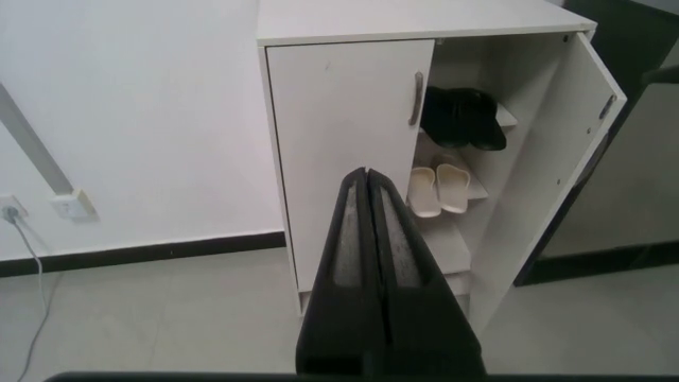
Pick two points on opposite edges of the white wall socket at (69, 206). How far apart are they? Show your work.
True size ≈ 7.7 cm
Opposite edges: (57, 211), (89, 200)
Apparent size = sqrt((89 - 57)^2 + (211 - 200)^2) = 34 px
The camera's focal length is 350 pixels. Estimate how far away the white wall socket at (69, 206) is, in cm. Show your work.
Distance = focal length * true size / apparent size = 350 * 7.7 / 34 = 79.3 cm
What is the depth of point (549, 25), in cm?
47.2
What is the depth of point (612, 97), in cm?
47.5
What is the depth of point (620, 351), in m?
0.884
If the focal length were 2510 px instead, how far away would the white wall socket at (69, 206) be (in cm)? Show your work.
Distance = focal length * true size / apparent size = 2510 * 7.7 / 34 = 568.4 cm
